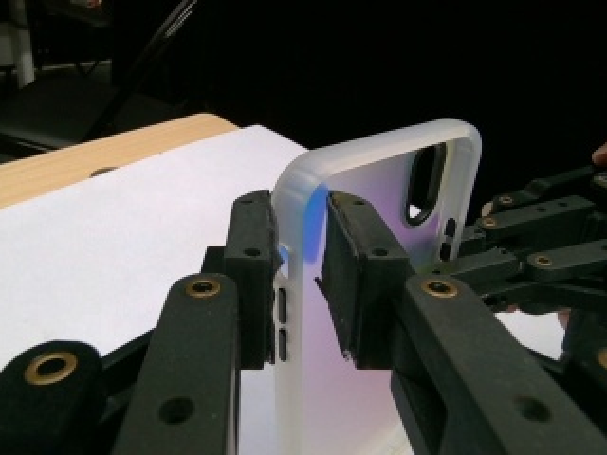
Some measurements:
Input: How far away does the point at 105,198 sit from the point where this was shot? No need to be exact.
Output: The depth is 39 cm.
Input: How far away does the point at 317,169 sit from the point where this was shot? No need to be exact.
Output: The depth is 10 cm.
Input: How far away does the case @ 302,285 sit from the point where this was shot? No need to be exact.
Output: The depth is 10 cm.
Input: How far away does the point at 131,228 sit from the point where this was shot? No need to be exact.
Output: The depth is 37 cm.
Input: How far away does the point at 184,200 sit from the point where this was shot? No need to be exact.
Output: The depth is 42 cm.
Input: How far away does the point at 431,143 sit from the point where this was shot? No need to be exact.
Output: The depth is 12 cm.
